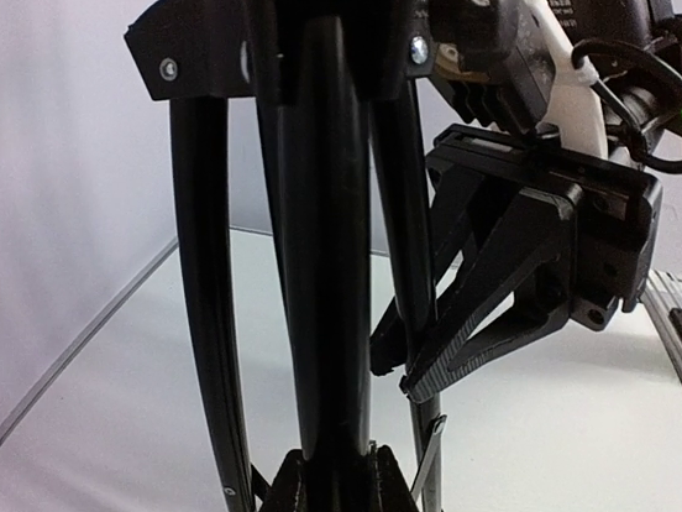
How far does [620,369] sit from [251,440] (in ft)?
1.388

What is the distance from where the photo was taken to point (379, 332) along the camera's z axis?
0.141 meters

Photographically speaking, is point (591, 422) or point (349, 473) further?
point (591, 422)

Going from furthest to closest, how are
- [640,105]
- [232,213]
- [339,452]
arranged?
[232,213] → [640,105] → [339,452]

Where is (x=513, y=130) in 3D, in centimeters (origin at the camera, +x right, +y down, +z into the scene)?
(5.6, -4.0, 12.4)

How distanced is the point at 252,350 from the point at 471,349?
328mm

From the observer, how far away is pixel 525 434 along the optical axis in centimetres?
34.8

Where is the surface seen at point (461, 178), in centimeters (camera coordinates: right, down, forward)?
(4.5, -2.9, 15.1)

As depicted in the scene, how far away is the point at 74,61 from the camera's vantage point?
0.340 meters

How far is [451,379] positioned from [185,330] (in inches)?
14.64

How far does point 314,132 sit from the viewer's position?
5.6 cm

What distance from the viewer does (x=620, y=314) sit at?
50.5 cm

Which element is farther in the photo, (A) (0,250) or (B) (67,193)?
(B) (67,193)

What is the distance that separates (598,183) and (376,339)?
9.4 cm

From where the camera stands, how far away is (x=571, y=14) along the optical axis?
14.2cm

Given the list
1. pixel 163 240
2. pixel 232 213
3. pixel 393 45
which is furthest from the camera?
pixel 232 213

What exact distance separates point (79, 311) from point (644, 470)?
2.057 feet

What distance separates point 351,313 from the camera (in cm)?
6.6

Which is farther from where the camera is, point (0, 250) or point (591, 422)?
point (591, 422)

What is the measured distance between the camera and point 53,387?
0.346 meters

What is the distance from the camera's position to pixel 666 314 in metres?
0.490

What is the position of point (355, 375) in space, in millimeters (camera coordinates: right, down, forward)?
(2, 21, 71)

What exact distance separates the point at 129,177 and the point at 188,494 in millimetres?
381
